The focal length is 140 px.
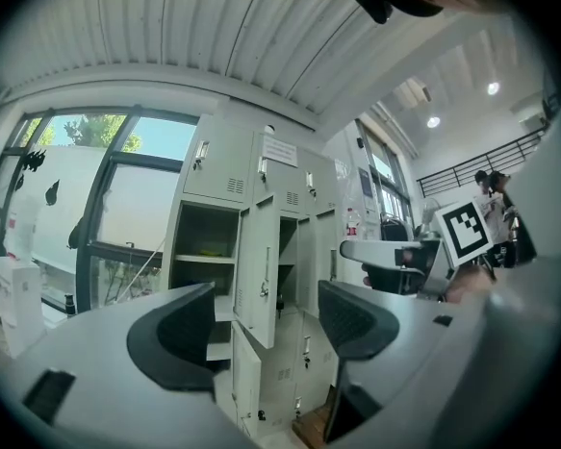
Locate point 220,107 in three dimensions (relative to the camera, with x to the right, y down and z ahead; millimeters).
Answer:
(-556, -1124, 1072)

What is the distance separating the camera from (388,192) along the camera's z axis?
3327 mm

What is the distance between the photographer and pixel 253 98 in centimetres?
120.1

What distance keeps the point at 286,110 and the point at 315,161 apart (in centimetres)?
102.4

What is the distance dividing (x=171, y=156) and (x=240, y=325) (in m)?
1.52

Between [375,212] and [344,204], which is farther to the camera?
[375,212]

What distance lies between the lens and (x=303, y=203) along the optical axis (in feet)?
2.50

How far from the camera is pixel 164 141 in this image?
3.530 ft

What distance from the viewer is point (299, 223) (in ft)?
2.35

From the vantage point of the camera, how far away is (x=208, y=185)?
1.767 ft

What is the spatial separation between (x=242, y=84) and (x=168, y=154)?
1.08 metres

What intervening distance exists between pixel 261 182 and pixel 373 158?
12.583 feet

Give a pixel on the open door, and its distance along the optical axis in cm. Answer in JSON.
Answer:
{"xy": [259, 273], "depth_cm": 40.8}

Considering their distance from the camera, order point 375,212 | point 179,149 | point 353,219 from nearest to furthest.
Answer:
point 353,219, point 179,149, point 375,212

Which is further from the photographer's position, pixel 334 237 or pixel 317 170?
pixel 317 170

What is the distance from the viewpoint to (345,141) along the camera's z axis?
80.59 inches

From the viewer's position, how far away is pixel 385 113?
320.0cm

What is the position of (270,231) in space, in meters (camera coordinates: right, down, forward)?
(-0.026, 0.018, 0.389)
